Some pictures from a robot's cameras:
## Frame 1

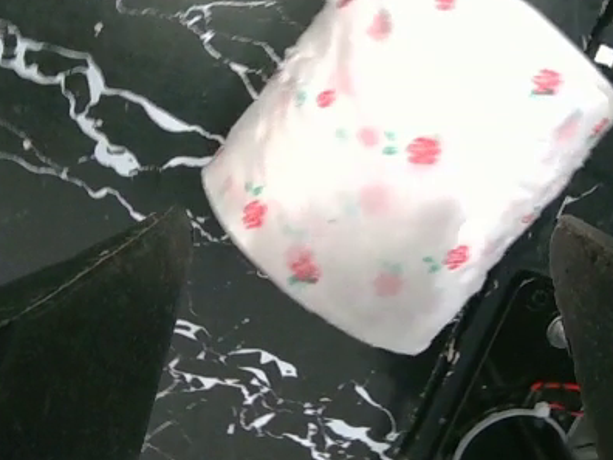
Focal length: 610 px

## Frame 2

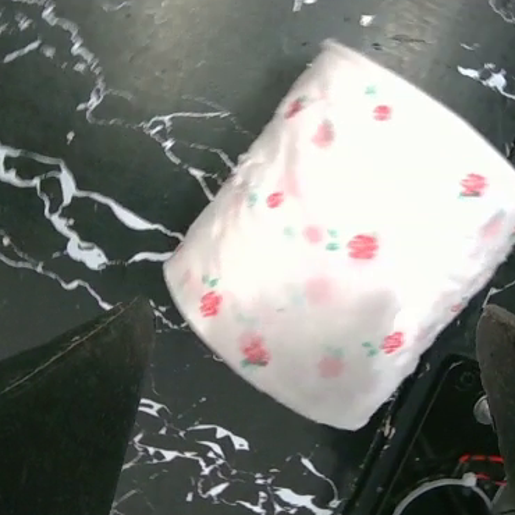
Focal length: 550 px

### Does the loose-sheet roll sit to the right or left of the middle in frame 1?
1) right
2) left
1) right

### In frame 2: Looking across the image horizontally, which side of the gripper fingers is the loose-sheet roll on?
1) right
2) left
1) right

